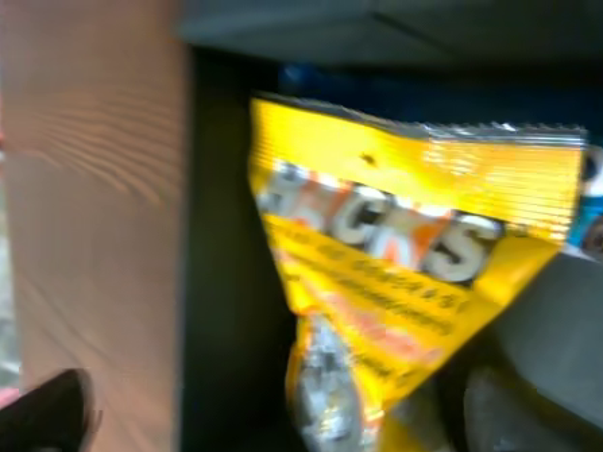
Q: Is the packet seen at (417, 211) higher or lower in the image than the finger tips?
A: In the image, the packet seen at (417, 211) appears higher than the finger tips.
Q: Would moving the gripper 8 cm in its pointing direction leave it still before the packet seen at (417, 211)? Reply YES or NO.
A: NO.
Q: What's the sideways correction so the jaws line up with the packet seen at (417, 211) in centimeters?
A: Probably 3.9 cm right.
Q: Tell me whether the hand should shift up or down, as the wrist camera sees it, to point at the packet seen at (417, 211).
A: Go up.
